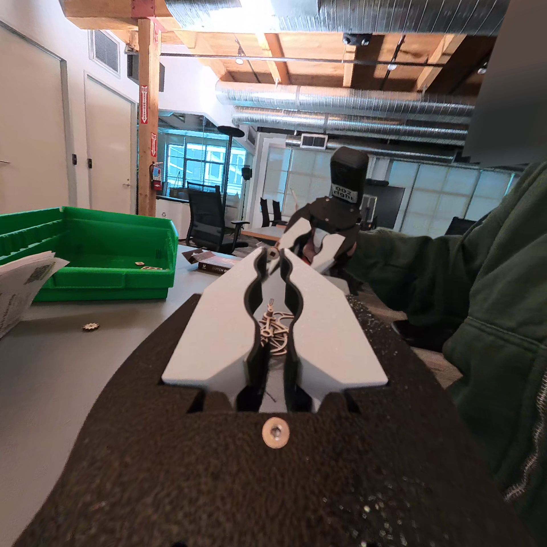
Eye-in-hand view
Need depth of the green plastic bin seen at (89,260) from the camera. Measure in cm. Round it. 48 cm
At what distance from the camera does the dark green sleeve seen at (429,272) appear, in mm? 362 mm
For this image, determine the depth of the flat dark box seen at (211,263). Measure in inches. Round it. 22 in
